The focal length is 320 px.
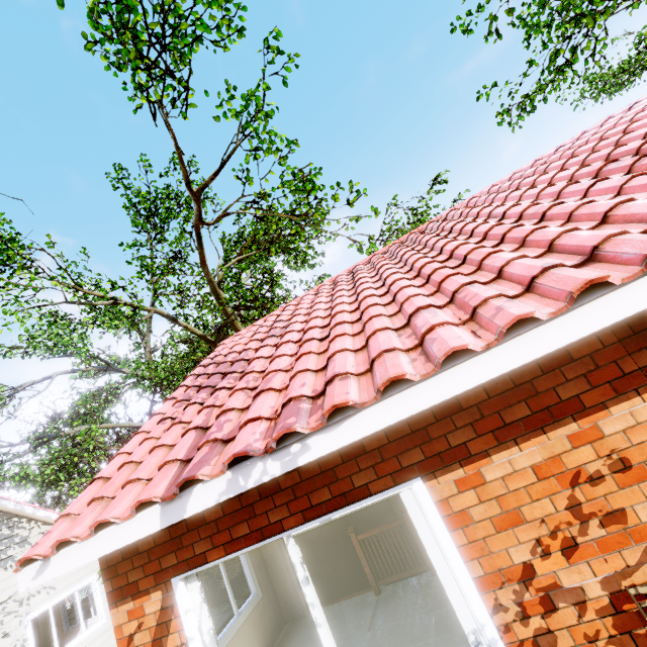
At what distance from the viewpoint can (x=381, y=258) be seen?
274 inches

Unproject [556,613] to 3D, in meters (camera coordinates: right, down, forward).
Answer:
(1.84, 2.29, 2.56)

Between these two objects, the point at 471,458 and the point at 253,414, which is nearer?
the point at 471,458

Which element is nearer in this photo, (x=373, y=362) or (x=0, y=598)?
(x=373, y=362)

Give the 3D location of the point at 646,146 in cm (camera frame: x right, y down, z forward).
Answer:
(402, -221, 403)

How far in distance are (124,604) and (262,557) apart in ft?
9.87

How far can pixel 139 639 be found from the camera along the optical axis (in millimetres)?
3627

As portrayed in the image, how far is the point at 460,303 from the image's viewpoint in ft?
10.2

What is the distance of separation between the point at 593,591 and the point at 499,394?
1580mm

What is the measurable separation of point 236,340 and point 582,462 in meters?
7.22

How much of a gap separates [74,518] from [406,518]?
479 cm

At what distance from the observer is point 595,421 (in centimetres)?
265

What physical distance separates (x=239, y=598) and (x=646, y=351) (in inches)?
912

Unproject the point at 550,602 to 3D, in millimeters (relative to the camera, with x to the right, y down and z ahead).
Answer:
(1809, 2220, 2578)

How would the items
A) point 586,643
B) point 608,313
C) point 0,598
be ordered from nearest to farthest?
point 608,313 < point 586,643 < point 0,598

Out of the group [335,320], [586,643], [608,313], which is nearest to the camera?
[608,313]

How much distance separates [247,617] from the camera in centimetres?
529

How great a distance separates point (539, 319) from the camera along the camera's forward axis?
2.37 m

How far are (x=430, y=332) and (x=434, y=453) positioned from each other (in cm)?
113

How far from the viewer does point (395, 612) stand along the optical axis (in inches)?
192

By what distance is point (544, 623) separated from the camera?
2570 millimetres

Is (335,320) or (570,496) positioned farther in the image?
(335,320)

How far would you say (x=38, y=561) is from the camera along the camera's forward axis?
3436 millimetres
